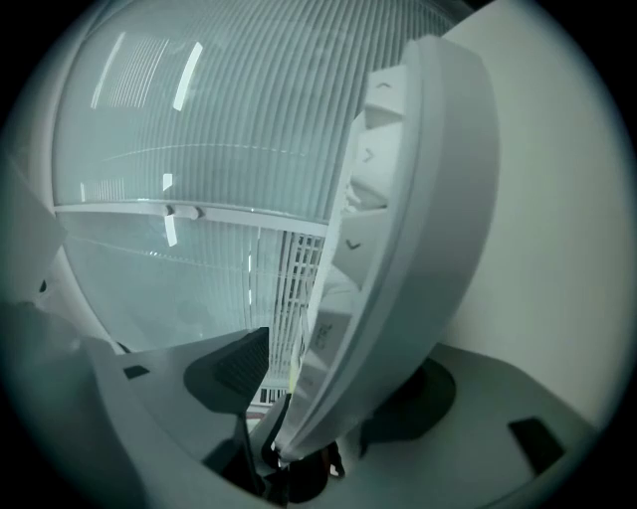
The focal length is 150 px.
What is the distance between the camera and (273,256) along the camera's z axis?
1.225 ft

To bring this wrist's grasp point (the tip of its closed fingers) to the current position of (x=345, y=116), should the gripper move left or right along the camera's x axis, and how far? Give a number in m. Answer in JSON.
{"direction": "right", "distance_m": 0.064}

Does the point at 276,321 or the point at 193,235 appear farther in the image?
the point at 276,321

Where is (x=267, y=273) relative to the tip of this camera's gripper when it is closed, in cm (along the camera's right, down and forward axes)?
(-13.3, 0.3, 28.5)

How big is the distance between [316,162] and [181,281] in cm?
51.0

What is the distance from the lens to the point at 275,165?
283mm

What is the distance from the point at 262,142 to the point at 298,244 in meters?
0.241

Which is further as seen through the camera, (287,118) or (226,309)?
(226,309)

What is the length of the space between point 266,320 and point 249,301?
0.310 ft

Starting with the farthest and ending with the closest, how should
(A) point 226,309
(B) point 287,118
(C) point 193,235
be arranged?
(A) point 226,309 > (C) point 193,235 > (B) point 287,118

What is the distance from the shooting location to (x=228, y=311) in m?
0.432

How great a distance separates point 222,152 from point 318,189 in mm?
228

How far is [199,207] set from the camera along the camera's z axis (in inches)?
11.07

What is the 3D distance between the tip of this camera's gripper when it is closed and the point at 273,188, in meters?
0.290

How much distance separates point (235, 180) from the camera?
0.283m

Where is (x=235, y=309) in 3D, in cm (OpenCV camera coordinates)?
(-26.9, 18.3, 43.2)

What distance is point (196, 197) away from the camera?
0.919 ft

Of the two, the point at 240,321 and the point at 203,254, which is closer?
the point at 203,254

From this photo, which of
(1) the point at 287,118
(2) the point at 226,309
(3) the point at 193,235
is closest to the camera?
(1) the point at 287,118

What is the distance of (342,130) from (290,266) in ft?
1.139

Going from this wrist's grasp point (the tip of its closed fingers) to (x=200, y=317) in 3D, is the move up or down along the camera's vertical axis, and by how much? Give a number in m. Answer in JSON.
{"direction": "down", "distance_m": 0.178}

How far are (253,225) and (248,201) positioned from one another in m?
0.055

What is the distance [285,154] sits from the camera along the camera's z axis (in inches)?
10.90

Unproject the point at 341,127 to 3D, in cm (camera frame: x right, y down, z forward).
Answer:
(4.9, -26.8, 26.4)

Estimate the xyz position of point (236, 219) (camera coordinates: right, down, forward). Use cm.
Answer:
(-18.4, -7.6, 30.7)

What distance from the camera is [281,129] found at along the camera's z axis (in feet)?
0.831

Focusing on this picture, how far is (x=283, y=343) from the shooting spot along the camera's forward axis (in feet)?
1.727
